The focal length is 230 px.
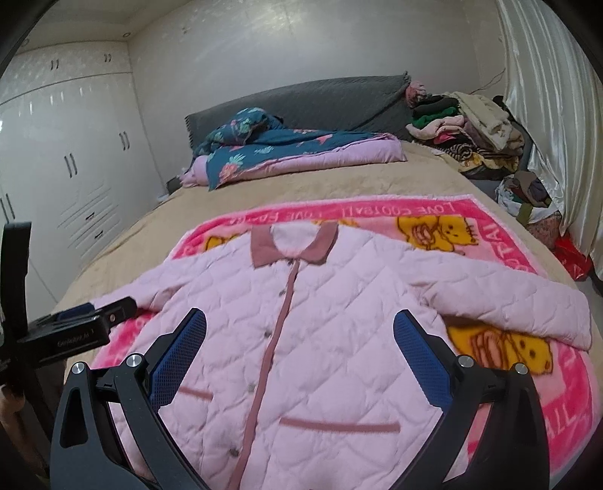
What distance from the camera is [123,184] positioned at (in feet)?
6.400

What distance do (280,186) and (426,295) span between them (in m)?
0.928

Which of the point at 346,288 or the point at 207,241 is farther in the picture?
the point at 207,241

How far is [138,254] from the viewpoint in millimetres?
820

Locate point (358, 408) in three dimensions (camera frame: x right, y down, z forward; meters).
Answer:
(0.070, 0.193, 0.222)

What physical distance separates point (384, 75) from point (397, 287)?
217.6 cm

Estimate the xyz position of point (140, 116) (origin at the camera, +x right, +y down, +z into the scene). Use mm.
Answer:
(-2013, -1649, 2041)

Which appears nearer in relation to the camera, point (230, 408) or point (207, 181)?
point (230, 408)

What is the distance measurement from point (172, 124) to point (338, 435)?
2.967 m

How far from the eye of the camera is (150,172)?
93.41 inches

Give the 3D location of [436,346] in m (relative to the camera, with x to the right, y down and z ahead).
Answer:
(0.052, 0.038, 0.072)

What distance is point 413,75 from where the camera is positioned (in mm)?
1546

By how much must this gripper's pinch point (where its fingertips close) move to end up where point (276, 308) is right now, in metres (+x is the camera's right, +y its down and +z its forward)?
(-0.045, 0.074, 0.278)

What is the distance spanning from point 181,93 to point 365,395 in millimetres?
2903

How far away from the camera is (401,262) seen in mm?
427

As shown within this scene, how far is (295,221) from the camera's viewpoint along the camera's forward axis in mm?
729

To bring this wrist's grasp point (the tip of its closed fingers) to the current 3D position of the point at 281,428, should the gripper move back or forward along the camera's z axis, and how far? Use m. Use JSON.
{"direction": "forward", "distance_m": 0.086}

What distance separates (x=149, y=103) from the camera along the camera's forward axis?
6.442 ft

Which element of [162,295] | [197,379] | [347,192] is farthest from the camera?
[347,192]

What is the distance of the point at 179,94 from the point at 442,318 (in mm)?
2910

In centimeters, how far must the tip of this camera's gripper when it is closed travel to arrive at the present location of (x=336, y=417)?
19.2

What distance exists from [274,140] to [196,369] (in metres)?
1.439

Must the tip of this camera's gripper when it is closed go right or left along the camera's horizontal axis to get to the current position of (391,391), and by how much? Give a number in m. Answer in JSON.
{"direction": "right", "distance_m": 0.112}

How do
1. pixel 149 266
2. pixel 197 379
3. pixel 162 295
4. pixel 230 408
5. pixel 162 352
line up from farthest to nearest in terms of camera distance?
pixel 149 266, pixel 162 295, pixel 197 379, pixel 230 408, pixel 162 352

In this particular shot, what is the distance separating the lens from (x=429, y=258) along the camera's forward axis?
0.415m

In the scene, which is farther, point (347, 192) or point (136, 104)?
point (136, 104)

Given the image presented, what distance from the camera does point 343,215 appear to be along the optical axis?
0.708 meters
